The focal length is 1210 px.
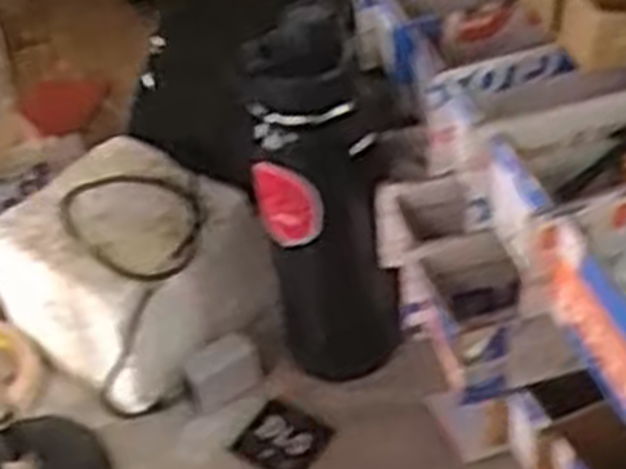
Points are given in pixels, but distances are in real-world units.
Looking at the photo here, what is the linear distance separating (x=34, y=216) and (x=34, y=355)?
0.341 ft

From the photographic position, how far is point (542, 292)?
2.069 ft

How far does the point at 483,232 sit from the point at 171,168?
273 mm

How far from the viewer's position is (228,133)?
0.878m

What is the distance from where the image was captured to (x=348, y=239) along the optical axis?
85.3cm

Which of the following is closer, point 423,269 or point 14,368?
point 423,269

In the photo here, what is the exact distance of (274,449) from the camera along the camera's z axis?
0.822 meters

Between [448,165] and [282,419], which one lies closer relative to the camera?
[448,165]

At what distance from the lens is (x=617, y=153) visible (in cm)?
64.7

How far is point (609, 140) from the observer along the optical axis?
661 millimetres

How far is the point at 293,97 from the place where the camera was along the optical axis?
70.5 centimetres

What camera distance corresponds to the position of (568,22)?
0.684 meters

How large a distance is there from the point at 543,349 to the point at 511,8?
22.2 cm

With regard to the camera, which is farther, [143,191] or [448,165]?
[143,191]

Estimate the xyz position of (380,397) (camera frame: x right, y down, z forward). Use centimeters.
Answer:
(4.7, 11.4, 85.0)

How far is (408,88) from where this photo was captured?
2.559 feet

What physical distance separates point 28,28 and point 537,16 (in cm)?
74.3

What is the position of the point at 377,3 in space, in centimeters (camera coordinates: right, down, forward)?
(4.4, -15.6, 81.5)

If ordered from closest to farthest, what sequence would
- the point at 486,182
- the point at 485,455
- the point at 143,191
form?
the point at 486,182, the point at 485,455, the point at 143,191

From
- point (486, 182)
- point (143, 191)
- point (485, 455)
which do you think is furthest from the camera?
point (143, 191)

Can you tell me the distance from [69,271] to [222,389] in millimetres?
134

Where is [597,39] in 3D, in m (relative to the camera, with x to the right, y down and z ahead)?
(0.161, -0.110, 0.679)

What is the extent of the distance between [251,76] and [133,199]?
0.179 m
